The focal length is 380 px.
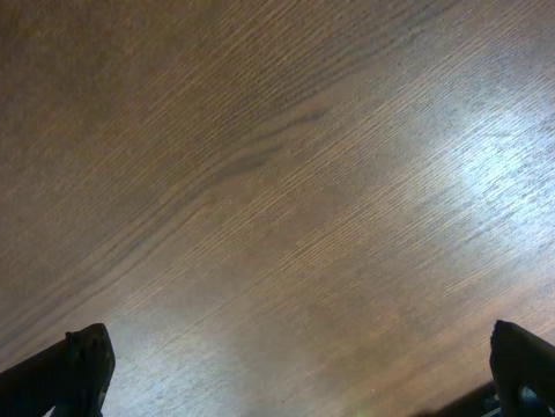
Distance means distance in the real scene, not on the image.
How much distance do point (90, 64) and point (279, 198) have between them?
0.14 metres

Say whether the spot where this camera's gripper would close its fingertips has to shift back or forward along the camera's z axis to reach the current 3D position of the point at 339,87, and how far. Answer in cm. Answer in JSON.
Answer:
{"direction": "forward", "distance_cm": 14.1}

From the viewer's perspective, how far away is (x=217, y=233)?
0.914ft

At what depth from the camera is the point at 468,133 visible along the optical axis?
0.25 metres

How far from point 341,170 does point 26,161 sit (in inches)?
8.31

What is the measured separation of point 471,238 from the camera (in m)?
0.28

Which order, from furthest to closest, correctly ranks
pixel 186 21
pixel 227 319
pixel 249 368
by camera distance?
pixel 249 368 → pixel 227 319 → pixel 186 21

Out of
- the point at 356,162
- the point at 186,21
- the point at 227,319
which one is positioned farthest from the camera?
the point at 227,319

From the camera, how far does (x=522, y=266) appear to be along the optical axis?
29.7 cm

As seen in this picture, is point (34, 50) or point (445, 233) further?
point (445, 233)

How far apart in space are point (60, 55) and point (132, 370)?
258 mm

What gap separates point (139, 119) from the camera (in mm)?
242

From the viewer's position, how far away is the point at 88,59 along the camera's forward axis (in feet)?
0.74

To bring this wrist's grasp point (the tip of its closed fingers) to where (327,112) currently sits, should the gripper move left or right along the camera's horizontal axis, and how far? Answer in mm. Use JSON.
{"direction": "right", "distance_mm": 29}

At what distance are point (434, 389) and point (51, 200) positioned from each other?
0.37 m

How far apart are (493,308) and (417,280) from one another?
7.8cm

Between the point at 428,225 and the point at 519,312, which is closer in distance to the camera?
the point at 428,225

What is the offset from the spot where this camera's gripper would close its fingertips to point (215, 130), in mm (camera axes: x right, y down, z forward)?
(-44, -85, 151)

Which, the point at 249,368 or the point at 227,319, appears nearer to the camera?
the point at 227,319

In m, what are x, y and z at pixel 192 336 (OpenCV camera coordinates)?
(-0.071, 0.108, 0.320)

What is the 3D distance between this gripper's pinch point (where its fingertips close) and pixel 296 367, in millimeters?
267

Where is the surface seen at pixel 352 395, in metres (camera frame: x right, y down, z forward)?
(0.072, 0.179, 0.356)

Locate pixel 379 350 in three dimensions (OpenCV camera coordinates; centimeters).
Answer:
(9.2, 12.7, 33.2)

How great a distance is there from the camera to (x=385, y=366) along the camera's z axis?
34.1 cm

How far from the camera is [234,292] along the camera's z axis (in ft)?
0.99

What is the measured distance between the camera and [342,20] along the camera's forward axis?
220mm

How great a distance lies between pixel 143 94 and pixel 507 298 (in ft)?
1.06
